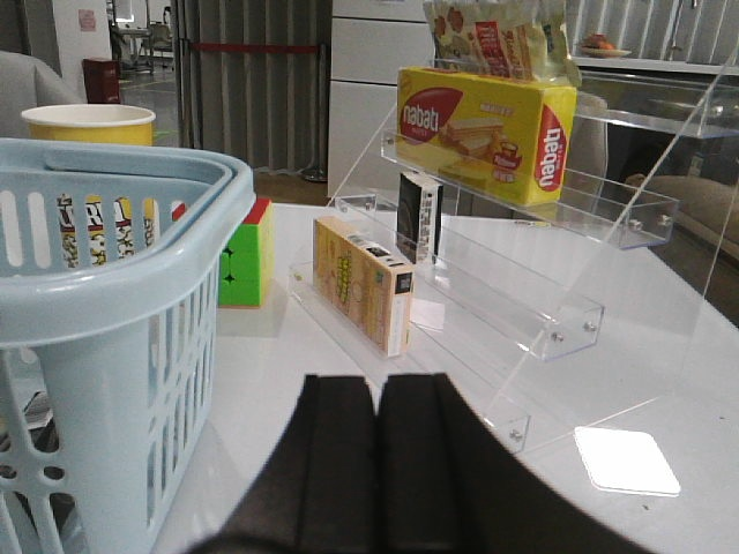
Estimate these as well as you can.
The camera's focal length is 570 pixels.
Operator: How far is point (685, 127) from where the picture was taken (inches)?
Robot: Maybe 14.5 inches.
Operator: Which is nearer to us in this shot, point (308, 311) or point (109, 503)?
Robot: Point (109, 503) is nearer.
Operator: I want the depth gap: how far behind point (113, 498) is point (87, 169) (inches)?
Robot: It's 4.8 inches farther away.
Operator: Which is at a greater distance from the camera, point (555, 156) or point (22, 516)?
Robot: That would be point (555, 156).
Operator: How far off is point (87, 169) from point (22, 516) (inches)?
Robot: Around 8.6 inches, point to point.
